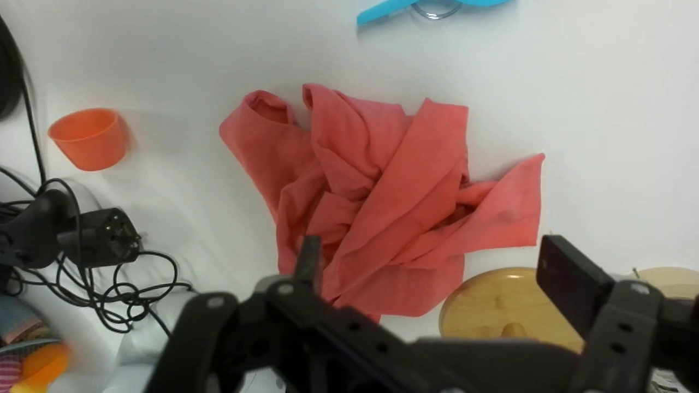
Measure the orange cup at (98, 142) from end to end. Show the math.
True size ≈ 6.6 cm
Edges: (74, 112), (116, 163)
Size in pixels = √((116 - 74)² + (163 - 112)²) = 66 px
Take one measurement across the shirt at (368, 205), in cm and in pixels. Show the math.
True size ≈ 26.7 cm
Edges: (259, 191), (538, 228)
Size in pixels = √((538 - 259)² + (228 - 191)²) = 281 px
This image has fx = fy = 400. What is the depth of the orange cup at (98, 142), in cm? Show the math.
Distance from the camera = focal length × true size / size in pixels = 400 × 6.6 / 66 = 40.0 cm
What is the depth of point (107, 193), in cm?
45.5
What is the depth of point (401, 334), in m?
0.520
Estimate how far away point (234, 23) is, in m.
0.343
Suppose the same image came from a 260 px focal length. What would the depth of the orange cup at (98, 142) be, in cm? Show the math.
Distance from the camera = focal length × true size / size in pixels = 260 × 6.6 / 66 = 26.0 cm
